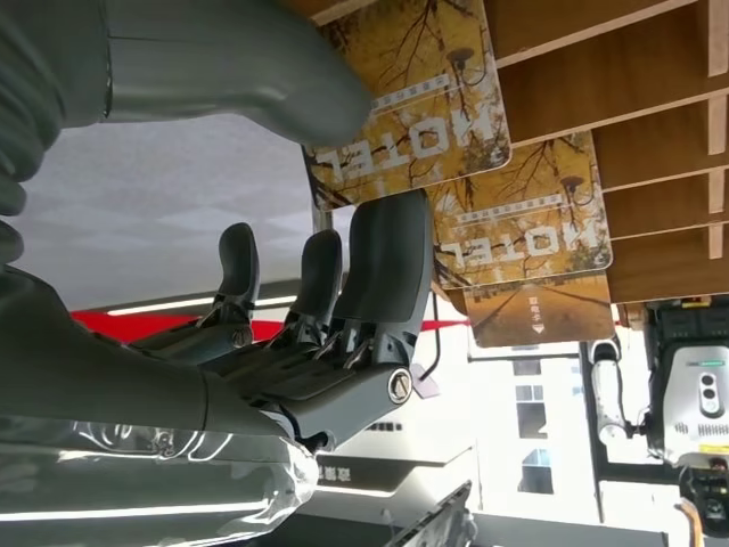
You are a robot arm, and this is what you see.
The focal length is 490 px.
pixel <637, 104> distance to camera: 11.7 centimeters
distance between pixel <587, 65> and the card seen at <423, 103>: 4.4 centimeters
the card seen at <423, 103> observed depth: 11.9 centimeters
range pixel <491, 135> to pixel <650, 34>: 4.6 centimeters
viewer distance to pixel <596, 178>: 14.2 centimeters
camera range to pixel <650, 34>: 11.6 centimeters
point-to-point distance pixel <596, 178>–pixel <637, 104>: 2.8 centimeters
